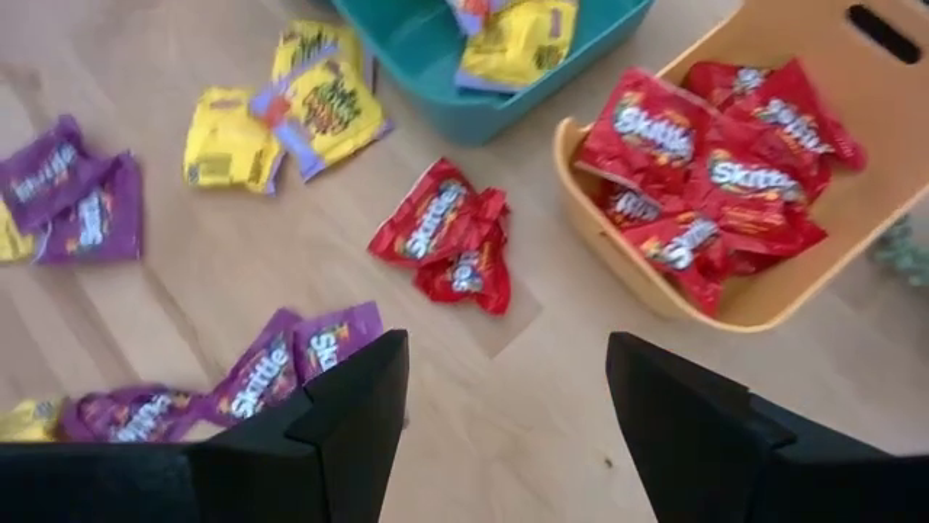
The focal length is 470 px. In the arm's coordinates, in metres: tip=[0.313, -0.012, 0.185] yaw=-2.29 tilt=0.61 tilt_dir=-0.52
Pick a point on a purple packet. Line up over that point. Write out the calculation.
Purple packet: at (330, 336)
Going straight down, the gripper lands at: (524, 366)
Error right in the picture ≈ -0.124 m
Error up in the picture ≈ 0.019 m
Picture right, in the arm's axes = (cos(yaw), sin(yaw)) = (cos(-2.29), sin(-2.29)) = (-0.659, -0.752)
Picture up, in the arm's axes = (-sin(yaw), cos(yaw)) = (0.752, -0.659)
Move = error right × picture right + error up × picture up = -0.124 × (-0.659, -0.752) + 0.019 × (0.752, -0.659) = (0.096, 0.081) m
Goal = tip + move = (0.313, -0.012) + (0.096, 0.081) = (0.409, 0.069) m
Length of the move = √(0.096² + 0.081²) = 0.126 m
Lined up before moving (within 0.02 m)? 0.126 ≥ 0.02, so no
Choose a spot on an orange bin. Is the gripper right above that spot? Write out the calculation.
Orange bin: at (873, 86)
Going straight down, the gripper lands at: (524, 366)
Error right in the picture ≈ 0.213 m
Error up in the picture ≈ 0.161 m
Picture right, in the arm's axes = (cos(yaw), sin(yaw)) = (cos(-2.29), sin(-2.29)) = (-0.659, -0.752)
Picture up, in the arm's axes = (-sin(yaw), cos(yaw)) = (0.752, -0.659)
Move = error right × picture right + error up × picture up = 0.213 × (-0.659, -0.752) + 0.161 × (0.752, -0.659) = (-0.019, -0.266) m
Goal = tip + move = (0.313, -0.012) + (-0.019, -0.266) = (0.294, -0.278) m
Length of the move = √((-0.019)² + (-0.266)²) = 0.267 m
Lined up (within 0.02 m)? 0.267 ≥ 0.02, so no
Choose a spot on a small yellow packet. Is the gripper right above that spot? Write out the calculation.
Small yellow packet: at (31, 422)
Going straight down, the gripper lands at: (524, 366)
Error right in the picture ≈ -0.304 m
Error up in the picture ≈ -0.035 m
Picture right, in the arm's axes = (cos(yaw), sin(yaw)) = (cos(-2.29), sin(-2.29)) = (-0.659, -0.752)
Picture up, in the arm's axes = (-sin(yaw), cos(yaw)) = (0.752, -0.659)
Move = error right × picture right + error up × picture up = -0.304 × (-0.659, -0.752) + (-0.035) × (0.752, -0.659) = (0.174, 0.252) m
Goal = tip + move = (0.313, -0.012) + (0.174, 0.252) = (0.487, 0.240) m
Length of the move = √(0.174² + 0.252²) = 0.306 m
Lined up (within 0.02 m)? 0.306 ≥ 0.02, so no
